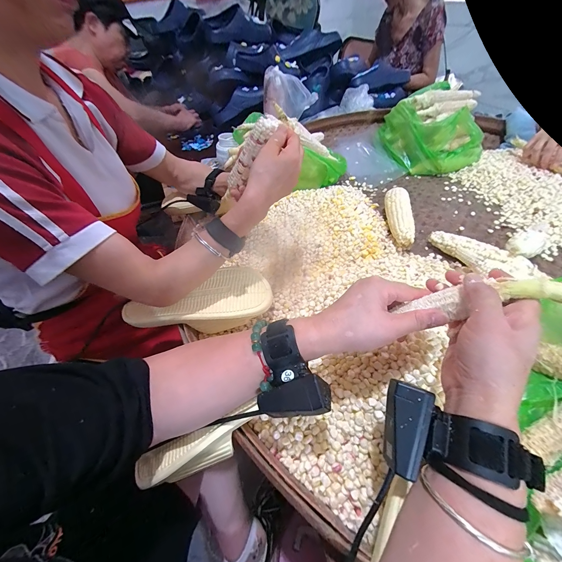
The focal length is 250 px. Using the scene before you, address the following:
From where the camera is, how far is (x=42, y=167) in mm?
296

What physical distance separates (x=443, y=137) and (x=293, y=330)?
795 millimetres

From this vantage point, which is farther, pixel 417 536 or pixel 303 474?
pixel 303 474

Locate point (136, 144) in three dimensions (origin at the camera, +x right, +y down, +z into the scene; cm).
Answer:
(-28.4, -26.9, 49.7)

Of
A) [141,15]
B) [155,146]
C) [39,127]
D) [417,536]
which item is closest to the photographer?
[417,536]

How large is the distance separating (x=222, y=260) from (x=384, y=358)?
0.830 ft

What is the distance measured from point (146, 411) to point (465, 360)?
0.31 metres

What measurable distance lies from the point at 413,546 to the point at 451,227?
0.58 m

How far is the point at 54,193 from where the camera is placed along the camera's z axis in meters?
0.29

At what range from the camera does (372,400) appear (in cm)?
29.6

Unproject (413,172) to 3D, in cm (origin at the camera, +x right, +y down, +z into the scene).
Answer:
(41.1, -33.6, 78.6)

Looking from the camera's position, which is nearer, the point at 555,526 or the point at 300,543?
the point at 555,526

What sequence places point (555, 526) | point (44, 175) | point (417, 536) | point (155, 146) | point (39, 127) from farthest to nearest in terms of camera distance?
point (155, 146)
point (39, 127)
point (44, 175)
point (555, 526)
point (417, 536)

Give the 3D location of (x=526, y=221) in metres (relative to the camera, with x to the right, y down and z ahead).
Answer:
(0.559, -0.135, 0.575)

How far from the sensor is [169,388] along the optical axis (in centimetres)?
26.6

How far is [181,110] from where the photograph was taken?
1016 millimetres

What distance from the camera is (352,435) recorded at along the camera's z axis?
29.3 centimetres

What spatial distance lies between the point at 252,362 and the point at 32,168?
321 millimetres

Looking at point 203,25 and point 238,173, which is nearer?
point 238,173

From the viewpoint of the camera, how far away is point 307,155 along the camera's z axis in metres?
0.63

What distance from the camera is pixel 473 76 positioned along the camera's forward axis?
1956 mm

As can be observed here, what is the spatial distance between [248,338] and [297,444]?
14.7 cm

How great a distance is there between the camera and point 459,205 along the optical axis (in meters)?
0.63
